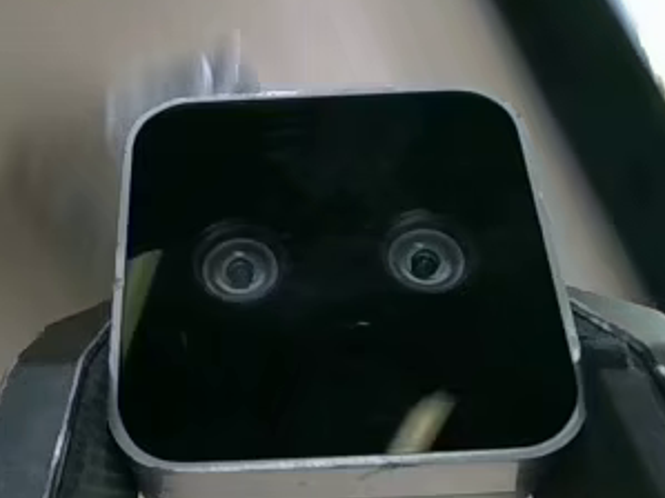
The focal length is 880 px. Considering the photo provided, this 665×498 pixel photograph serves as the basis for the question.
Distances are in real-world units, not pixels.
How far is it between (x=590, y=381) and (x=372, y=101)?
0.116 ft

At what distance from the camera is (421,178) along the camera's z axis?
0.090 m

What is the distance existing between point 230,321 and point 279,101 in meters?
0.024

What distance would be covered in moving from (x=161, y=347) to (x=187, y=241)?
12mm

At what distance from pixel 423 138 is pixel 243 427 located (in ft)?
0.116

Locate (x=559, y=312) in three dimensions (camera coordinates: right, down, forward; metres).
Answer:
(0.020, 0.006, 0.082)

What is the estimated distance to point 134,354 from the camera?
3.10 inches

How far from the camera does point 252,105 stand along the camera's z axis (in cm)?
9.0

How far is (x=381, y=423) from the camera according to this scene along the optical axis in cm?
7.8

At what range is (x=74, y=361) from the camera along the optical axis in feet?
0.245

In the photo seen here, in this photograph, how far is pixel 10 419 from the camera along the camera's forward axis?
0.067 metres

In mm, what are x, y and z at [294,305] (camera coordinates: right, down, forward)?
(-4, 5, 84)

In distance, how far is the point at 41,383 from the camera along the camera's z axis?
0.071 meters

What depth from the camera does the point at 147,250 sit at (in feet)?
0.278

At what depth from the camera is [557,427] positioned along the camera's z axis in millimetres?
76

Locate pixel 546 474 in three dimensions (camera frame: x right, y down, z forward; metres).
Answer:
(0.019, 0.020, 0.079)

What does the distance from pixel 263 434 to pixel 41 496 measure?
0.022 meters

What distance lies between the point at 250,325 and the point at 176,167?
0.018m
